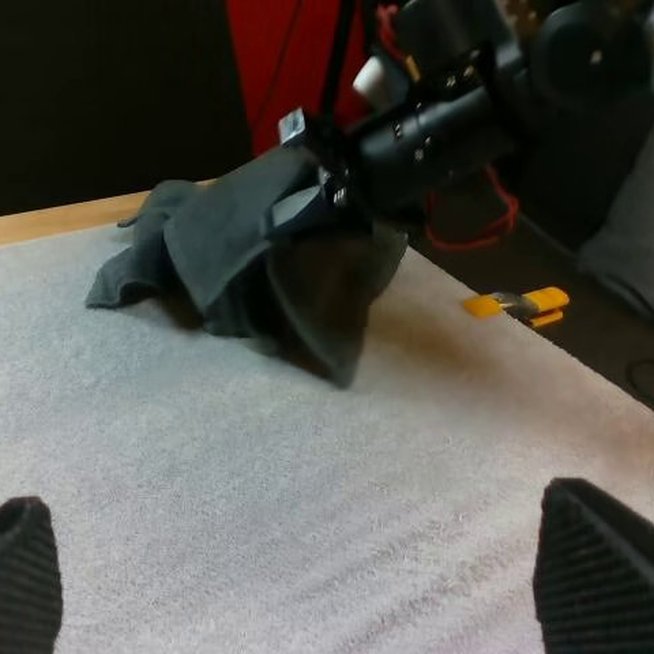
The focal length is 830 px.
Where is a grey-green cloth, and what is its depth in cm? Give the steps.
Position in the image: (299, 293)
Edges: (139, 211), (383, 287)
Span in the image = sqrt((383 - 139)^2 + (287 - 211)^2) = 256 px
True span: about 22.9 cm
Depth = focal length * true span / span in the image = 830 * 22.9 / 256 = 74.2 cm
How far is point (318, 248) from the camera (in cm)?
67.8
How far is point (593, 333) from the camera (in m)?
1.300
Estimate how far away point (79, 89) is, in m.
1.118
